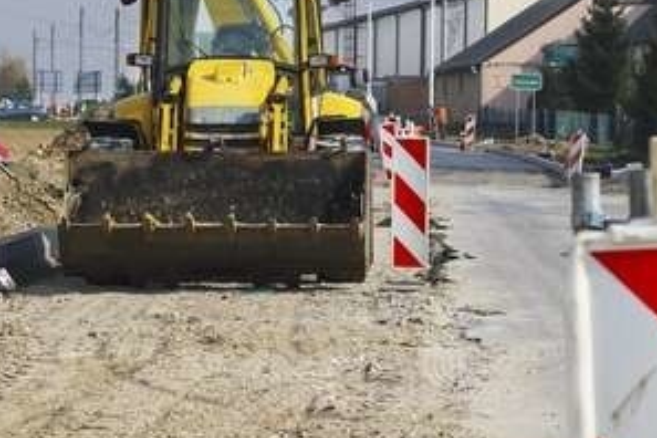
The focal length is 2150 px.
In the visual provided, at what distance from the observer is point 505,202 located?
120 feet

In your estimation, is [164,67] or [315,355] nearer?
[315,355]

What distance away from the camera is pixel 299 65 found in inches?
794

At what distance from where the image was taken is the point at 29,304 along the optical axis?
1786 centimetres

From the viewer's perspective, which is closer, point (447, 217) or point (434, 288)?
point (434, 288)

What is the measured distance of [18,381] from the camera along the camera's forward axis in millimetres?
12843

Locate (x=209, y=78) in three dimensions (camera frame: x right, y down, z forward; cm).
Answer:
(-110, -130, 2008)

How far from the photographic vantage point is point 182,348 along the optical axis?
1456 cm

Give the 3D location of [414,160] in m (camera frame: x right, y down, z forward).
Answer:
(0.79, -0.54, 19.72)

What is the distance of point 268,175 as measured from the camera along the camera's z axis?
18695 millimetres

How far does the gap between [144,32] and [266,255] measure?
3680 millimetres

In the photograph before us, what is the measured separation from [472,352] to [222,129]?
609cm

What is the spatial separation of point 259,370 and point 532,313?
4.19 meters

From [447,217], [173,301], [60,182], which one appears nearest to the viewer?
[173,301]

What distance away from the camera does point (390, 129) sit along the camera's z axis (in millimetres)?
27536

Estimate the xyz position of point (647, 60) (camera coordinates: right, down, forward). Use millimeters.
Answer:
(11021, -5487, 74183)

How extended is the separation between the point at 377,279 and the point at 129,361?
247 inches

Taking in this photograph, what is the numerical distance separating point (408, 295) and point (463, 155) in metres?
47.9

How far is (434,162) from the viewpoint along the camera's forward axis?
2258 inches

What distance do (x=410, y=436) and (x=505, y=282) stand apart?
947cm

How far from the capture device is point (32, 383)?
41.8 ft

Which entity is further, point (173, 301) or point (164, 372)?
point (173, 301)

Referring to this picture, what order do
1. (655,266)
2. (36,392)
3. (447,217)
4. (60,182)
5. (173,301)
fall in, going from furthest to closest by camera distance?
(60,182) → (447,217) → (173,301) → (36,392) → (655,266)
